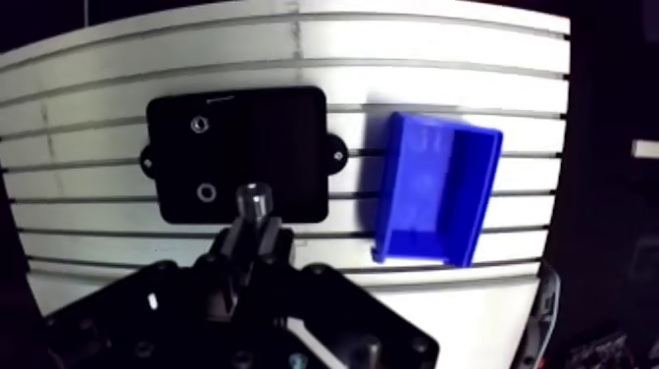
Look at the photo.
Along the camera's viewing axis, the spot at pixel 102,242 is 45.3 cm out.
Along the camera's viewing axis, the spot at pixel 89,165 is 41.9 cm out.
Along the camera's viewing axis, the spot at pixel 393,132 is 37.4 cm out.
Along the camera's viewing axis, the spot at pixel 79,252 is 45.9 cm out.
Along the camera's viewing axis, the spot at pixel 611,215 is 142.6 cm out.
Along the camera's viewing axis, the spot at pixel 629,131 is 128.1 cm out.
The depth of the spot at pixel 24,78 is 37.1 cm.
